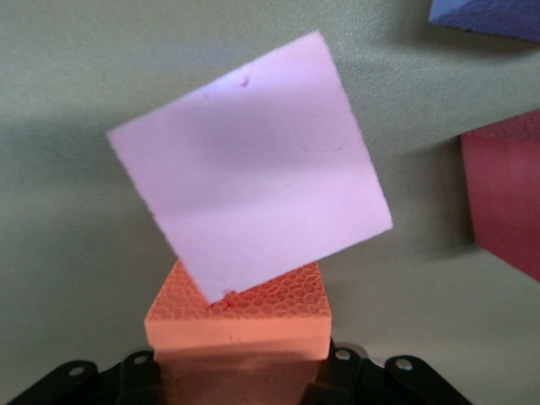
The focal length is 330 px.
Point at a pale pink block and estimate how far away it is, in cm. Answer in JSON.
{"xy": [251, 172], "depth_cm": 9.0}
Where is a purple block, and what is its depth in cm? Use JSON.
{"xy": [515, 18], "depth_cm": 11.7}
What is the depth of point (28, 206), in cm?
14.9
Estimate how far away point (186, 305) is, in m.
0.108
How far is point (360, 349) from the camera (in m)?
0.183
